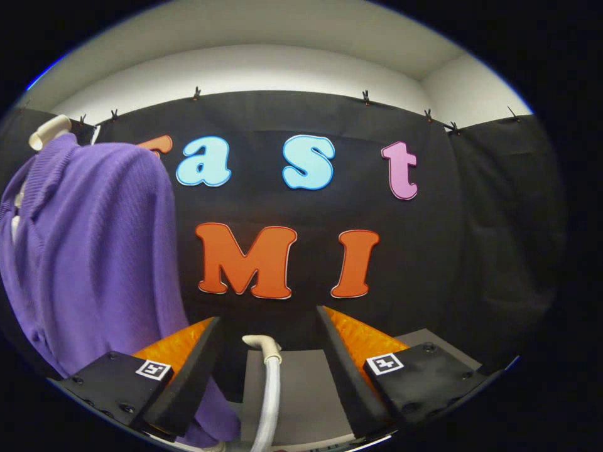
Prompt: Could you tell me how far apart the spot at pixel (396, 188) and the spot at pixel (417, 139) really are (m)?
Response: 0.362 m

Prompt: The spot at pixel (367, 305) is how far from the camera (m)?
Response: 0.795 m

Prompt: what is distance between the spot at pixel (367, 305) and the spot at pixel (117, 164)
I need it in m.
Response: 0.927 m

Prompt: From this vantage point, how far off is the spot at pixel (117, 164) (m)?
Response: 0.092 m

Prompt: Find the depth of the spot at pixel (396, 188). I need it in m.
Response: 0.791 m

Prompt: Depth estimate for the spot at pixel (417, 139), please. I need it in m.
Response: 0.817 m

